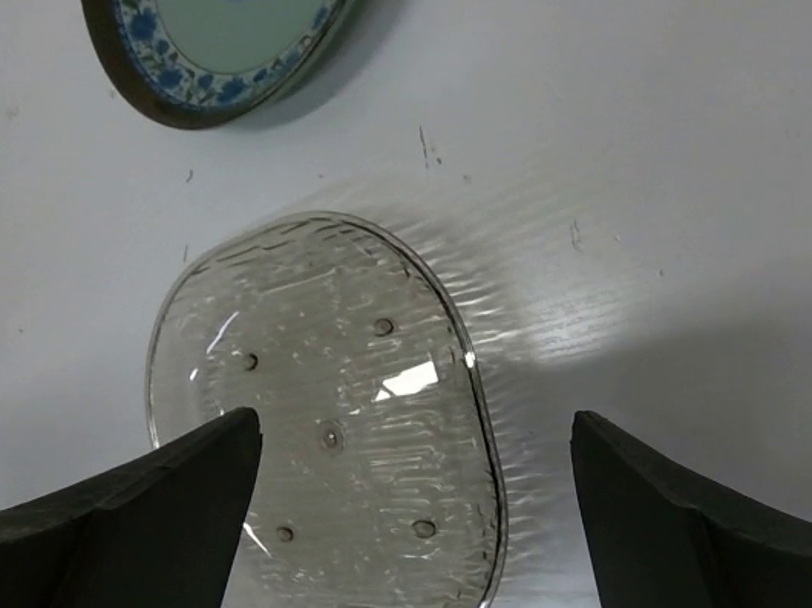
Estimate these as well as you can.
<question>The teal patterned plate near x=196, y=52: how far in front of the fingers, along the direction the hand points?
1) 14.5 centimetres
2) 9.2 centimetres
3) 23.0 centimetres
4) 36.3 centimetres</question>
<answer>1</answer>
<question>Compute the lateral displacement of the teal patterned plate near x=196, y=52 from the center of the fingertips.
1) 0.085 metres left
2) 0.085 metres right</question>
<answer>1</answer>
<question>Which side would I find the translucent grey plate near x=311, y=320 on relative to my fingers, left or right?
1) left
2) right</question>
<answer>1</answer>
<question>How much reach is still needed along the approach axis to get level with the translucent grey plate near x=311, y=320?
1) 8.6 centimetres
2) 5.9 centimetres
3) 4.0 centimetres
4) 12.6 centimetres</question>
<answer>2</answer>
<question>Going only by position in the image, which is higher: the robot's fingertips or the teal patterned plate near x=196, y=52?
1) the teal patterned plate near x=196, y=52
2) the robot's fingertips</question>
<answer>1</answer>
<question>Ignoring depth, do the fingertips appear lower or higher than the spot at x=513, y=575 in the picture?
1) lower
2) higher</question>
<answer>2</answer>
